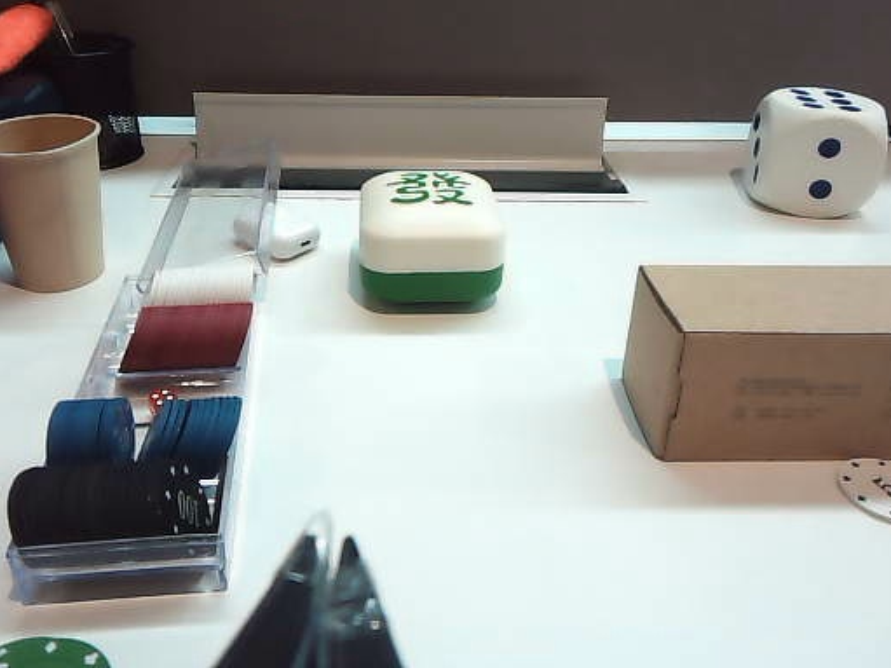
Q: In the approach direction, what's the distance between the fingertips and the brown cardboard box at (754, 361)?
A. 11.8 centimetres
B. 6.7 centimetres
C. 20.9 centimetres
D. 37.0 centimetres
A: C.
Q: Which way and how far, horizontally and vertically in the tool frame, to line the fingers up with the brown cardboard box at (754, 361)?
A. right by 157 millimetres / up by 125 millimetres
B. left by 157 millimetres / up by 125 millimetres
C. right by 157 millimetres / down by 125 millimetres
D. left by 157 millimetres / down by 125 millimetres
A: C.
